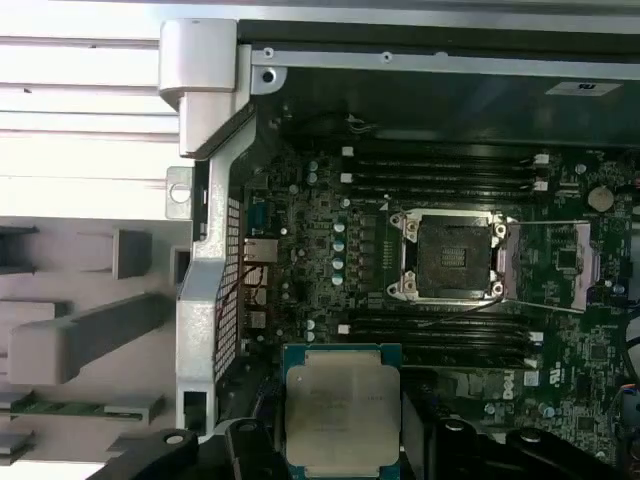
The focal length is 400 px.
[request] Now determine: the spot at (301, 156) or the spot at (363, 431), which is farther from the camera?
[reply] Probably the spot at (301, 156).
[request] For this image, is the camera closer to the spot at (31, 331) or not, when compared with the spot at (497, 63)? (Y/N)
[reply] N
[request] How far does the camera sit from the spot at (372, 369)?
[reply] Maybe 143 mm.
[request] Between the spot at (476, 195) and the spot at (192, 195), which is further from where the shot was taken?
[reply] The spot at (476, 195).
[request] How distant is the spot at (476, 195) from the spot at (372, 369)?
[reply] Somewhere around 216 mm.
